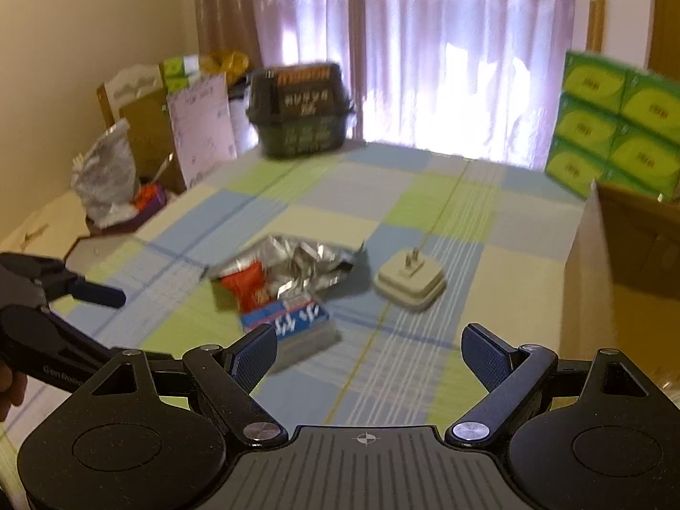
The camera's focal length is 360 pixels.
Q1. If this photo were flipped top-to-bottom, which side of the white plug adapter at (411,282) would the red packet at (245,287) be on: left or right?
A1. Left.

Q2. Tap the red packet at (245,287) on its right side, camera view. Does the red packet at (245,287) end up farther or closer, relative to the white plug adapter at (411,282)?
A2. Farther.

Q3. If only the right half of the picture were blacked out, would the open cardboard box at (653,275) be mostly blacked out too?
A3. Yes.

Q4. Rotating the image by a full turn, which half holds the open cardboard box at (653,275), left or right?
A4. Right.

